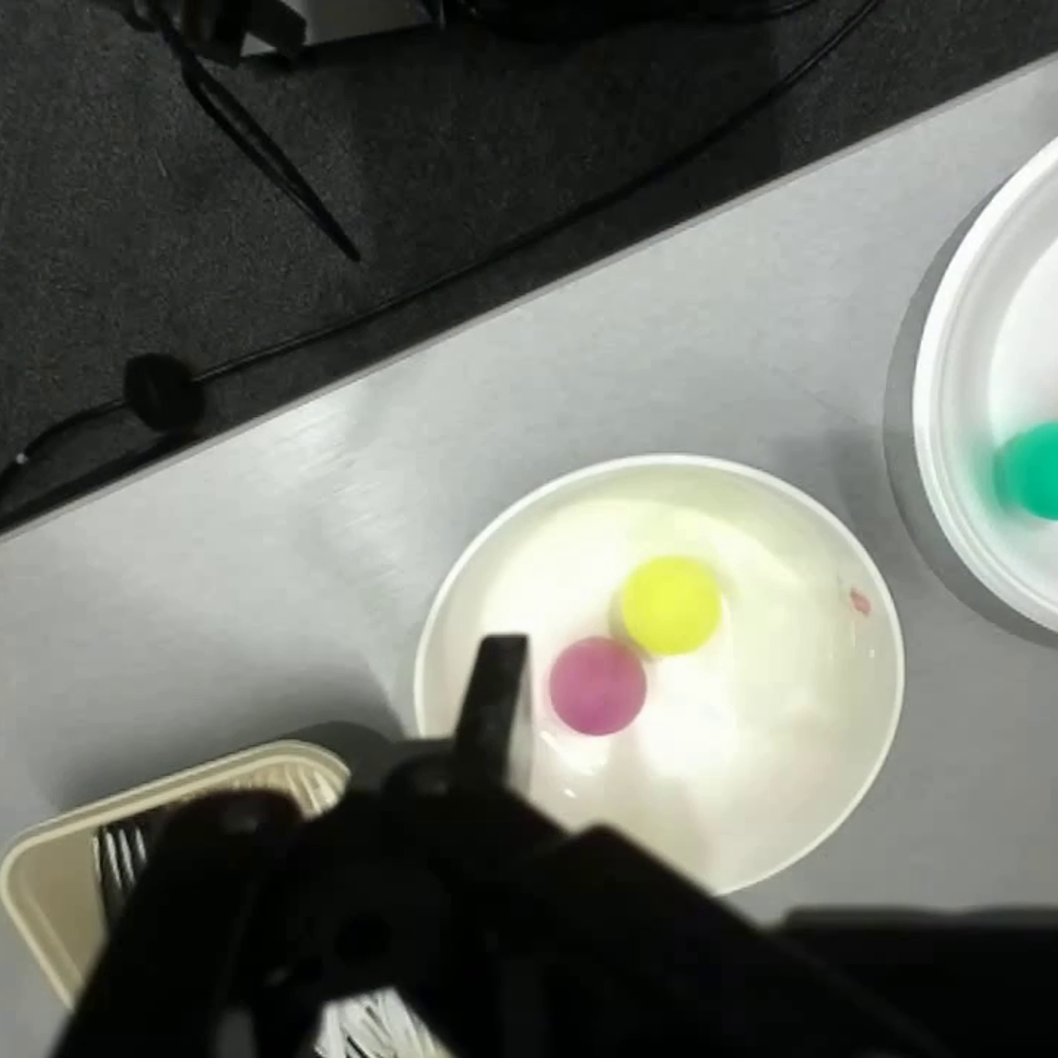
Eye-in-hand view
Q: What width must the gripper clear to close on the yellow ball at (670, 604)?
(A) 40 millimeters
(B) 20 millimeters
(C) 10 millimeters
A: (A)
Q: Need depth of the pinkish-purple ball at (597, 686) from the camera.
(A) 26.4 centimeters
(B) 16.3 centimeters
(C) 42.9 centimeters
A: (C)
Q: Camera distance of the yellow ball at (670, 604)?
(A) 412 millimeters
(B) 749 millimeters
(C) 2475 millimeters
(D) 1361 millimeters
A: (A)
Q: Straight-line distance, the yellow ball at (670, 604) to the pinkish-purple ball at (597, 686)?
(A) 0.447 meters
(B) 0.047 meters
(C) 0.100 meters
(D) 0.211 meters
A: (B)
